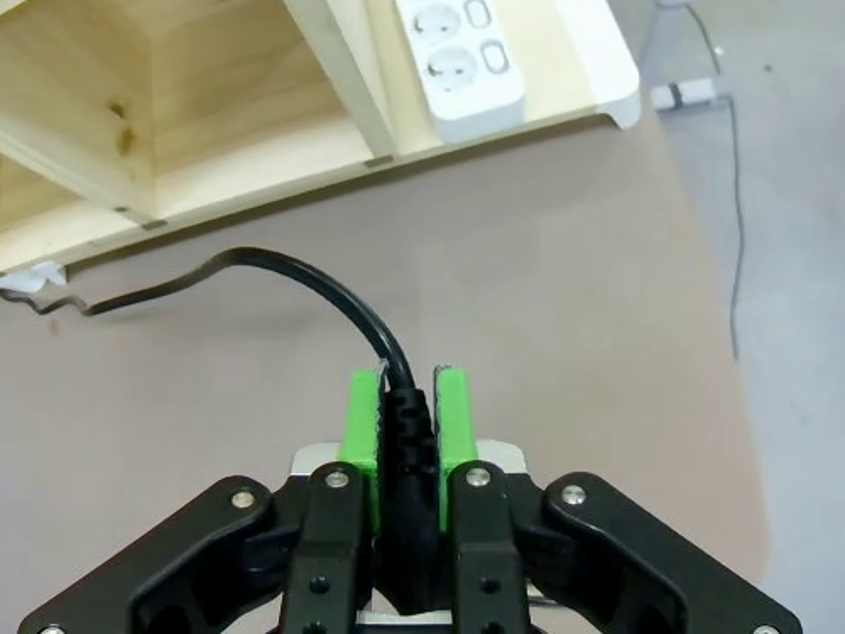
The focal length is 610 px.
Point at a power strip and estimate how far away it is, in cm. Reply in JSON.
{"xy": [463, 24], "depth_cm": 43.5}
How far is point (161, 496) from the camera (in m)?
0.477
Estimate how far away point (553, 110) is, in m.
0.443
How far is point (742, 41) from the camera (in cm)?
140.8
